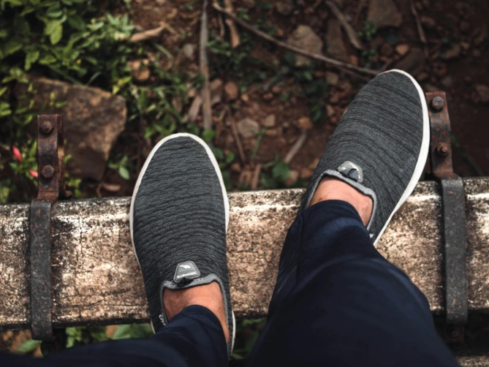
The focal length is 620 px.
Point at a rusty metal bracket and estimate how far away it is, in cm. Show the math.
Pixel: (449, 212)
Edges: (436, 91), (460, 337)
Span in pixels = √((460 − 436)² + (337 − 91)²) = 247 px
Actual span ≈ 27.7 cm
Depth = focal length × actual span ÷ span in pixels = 620 × 27.7 ÷ 247 = 69.5 cm
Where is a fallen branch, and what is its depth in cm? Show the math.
Pixel: (297, 50)
Edges: (213, 6), (376, 74)
Span in pixels = √((376 − 213)² + (74 − 6)²) = 177 px
Actual span ≈ 27.5 cm
Depth = focal length × actual span ÷ span in pixels = 620 × 27.5 ÷ 177 = 96.3 cm
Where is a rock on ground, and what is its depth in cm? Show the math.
Pixel: (82, 122)
Edges: (45, 78), (108, 157)
Span in pixels = √((108 − 45)² + (157 − 78)²) = 101 px
Actual span ≈ 15.0 cm
Depth = focal length × actual span ÷ span in pixels = 620 × 15.0 ÷ 101 = 92.1 cm
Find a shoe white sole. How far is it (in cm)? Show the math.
Pixel: (221, 185)
Edges: (172, 134), (232, 349)
Span in pixels = √((232 − 172)² + (349 − 134)²) = 223 px
Actual span ≈ 26.5 cm
Depth = focal length × actual span ÷ span in pixels = 620 × 26.5 ÷ 223 = 73.7 cm
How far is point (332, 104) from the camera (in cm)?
98.3
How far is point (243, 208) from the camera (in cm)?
73.0
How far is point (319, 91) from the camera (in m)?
0.971
